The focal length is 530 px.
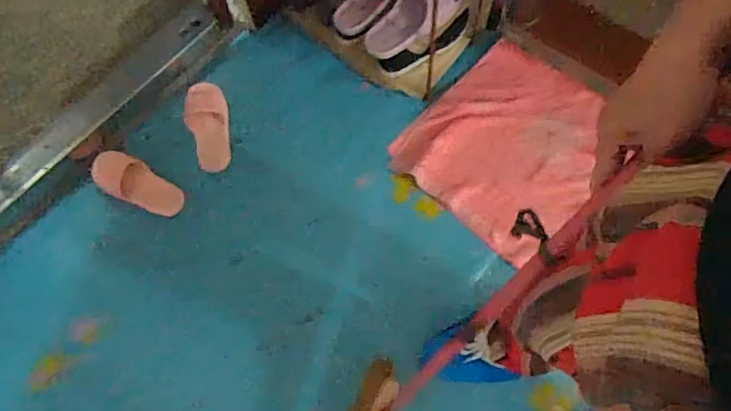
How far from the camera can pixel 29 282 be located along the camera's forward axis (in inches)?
45.92

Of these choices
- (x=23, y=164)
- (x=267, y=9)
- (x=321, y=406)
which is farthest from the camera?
(x=267, y=9)

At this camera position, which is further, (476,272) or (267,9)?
(267,9)

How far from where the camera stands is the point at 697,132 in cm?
34.0

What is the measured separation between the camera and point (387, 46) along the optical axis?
3.765 feet

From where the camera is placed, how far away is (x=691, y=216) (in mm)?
271

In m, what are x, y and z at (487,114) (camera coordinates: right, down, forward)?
(0.280, -0.209, 1.211)

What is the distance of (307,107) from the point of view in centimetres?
129.4

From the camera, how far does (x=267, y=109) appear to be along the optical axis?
1299 millimetres

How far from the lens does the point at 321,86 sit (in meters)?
1.304

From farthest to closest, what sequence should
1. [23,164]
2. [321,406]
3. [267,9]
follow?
[267,9] → [23,164] → [321,406]

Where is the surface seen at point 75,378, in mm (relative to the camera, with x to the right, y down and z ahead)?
(-598, 358, 1092)

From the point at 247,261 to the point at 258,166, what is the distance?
235mm

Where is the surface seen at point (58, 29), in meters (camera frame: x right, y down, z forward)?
(-0.760, -0.434, 1.309)

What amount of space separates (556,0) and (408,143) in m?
0.483

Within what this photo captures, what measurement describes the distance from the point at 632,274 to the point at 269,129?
1074 millimetres

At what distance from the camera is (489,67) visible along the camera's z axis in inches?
50.19

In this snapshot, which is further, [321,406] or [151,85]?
[151,85]

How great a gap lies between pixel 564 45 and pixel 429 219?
0.544 meters

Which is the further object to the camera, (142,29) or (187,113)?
(142,29)

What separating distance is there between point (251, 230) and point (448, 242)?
0.427 metres

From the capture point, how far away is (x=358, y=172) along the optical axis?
122.5 centimetres

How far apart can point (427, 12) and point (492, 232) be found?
19.33 inches
